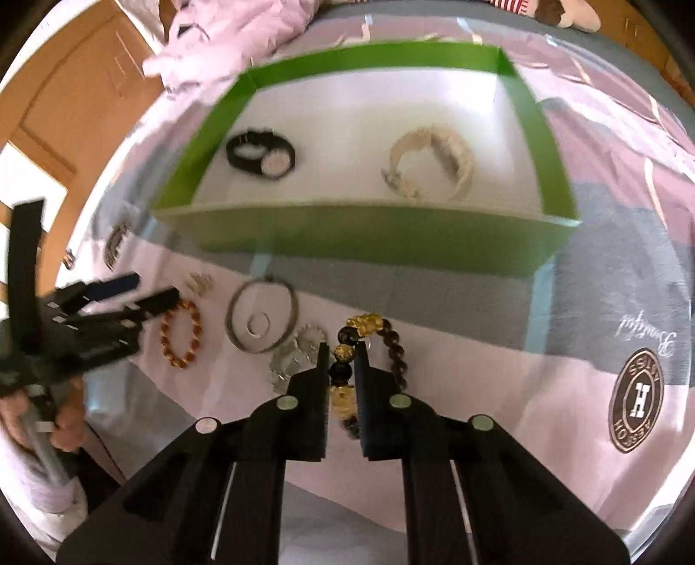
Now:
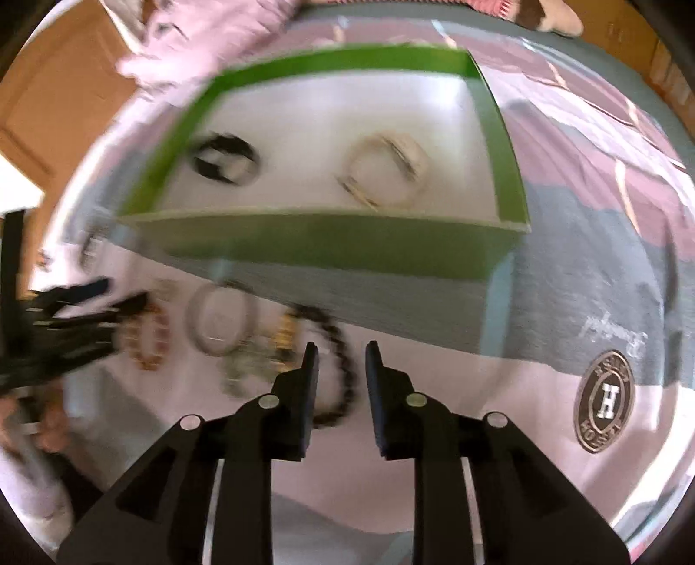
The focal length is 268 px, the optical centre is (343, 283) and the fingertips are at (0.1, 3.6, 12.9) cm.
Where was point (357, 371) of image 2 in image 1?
[407, 369]
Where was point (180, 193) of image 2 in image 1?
[214, 187]
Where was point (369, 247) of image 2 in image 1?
[417, 241]
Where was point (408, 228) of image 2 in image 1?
[459, 222]
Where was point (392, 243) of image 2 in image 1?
[440, 237]
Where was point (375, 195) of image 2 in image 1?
[419, 190]
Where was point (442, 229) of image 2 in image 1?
[492, 223]
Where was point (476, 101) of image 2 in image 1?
[513, 98]
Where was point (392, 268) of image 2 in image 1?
[440, 264]
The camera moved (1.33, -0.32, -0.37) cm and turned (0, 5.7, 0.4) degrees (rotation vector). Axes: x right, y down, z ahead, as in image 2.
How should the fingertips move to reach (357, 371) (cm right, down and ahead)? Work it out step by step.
Match in image 1: (407, 369)
Lens distortion: too large to triangulate
Estimated depth ≈ 16.3 cm
Right of the camera ≈ 0.8 cm
Down from the camera ≈ 5.6 cm
From the fingertips = (right, down, depth) - fingertips = (0.8, 5.6, 16.3) - (0.1, 3.6, 12.9) = (0.7, 2.0, 3.4) cm
Between the fingers? no
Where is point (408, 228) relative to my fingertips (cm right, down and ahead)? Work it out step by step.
Match in image 1: (459, 222)
Lens distortion: too large to triangulate
Estimated depth ≈ 11.8 cm
Right of the camera ≈ 3.0 cm
Down from the camera ≈ -2.5 cm
From the fingertips = (right, down, depth) - fingertips = (3.0, -2.5, 11.8) - (0.1, 3.6, 12.9) = (2.9, -6.1, -1.1) cm
Between the fingers? no
